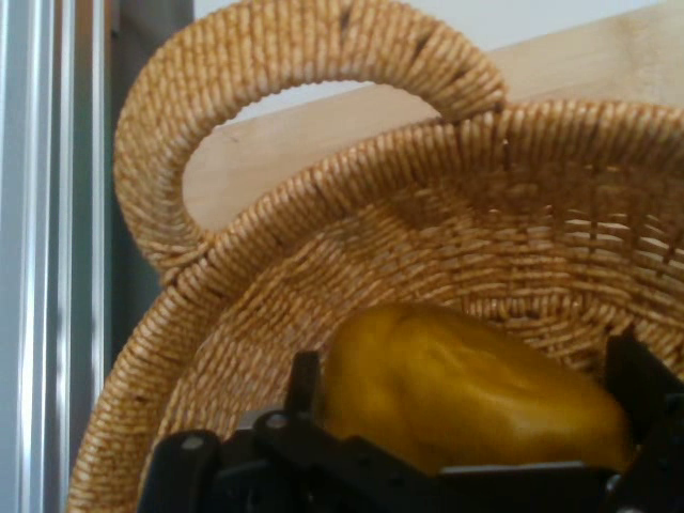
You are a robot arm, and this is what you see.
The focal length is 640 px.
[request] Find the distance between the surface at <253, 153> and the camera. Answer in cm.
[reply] 28.5 cm
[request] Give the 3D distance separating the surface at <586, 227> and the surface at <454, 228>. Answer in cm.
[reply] 4.0 cm
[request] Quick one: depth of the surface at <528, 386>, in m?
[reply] 0.150 m
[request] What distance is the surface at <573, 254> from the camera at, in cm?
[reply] 20.6 cm
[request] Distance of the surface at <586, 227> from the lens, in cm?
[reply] 19.8 cm
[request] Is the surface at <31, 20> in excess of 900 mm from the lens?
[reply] No
